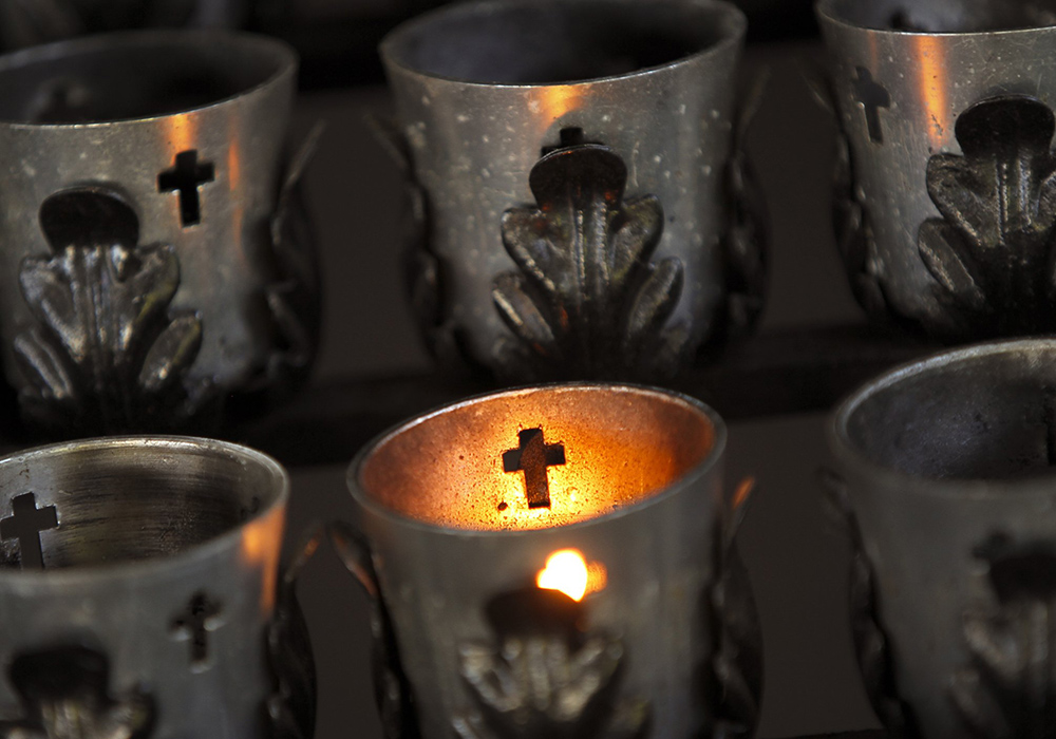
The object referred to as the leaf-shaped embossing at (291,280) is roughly 54 mm long.
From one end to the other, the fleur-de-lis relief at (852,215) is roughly 52 mm.
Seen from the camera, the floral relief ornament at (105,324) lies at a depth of 429 mm.
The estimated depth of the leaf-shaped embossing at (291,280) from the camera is 448 mm.
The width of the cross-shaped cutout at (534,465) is 12 mm.
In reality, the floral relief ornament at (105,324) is 35 mm wide.
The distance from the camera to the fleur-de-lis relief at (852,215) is 445 mm.
